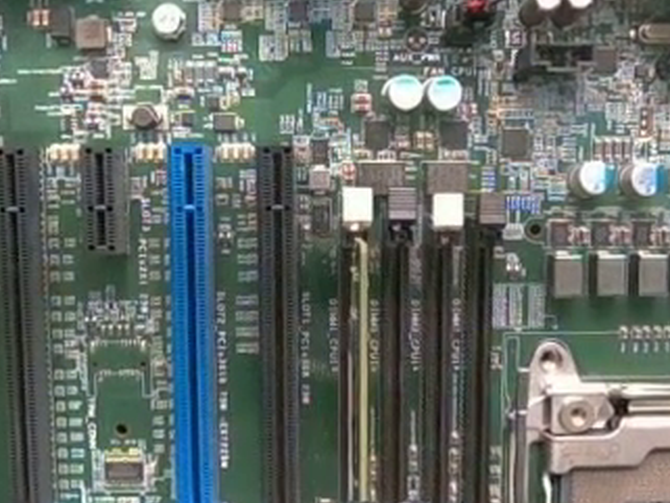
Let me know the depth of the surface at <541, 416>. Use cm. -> About 20.5 cm
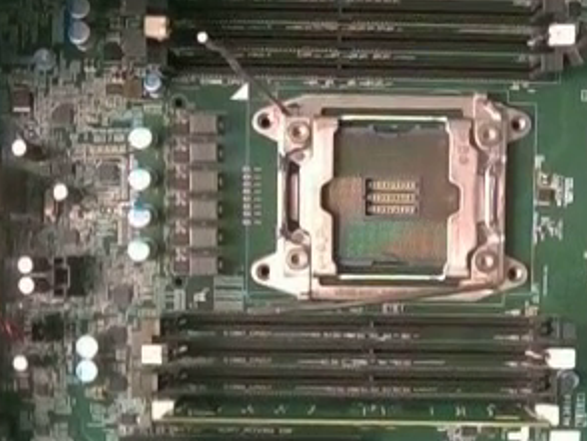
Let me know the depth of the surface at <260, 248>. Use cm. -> About 30.0 cm
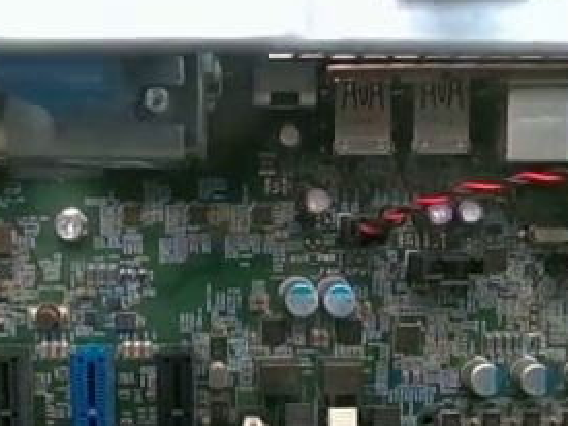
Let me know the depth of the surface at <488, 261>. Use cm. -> About 20.6 cm
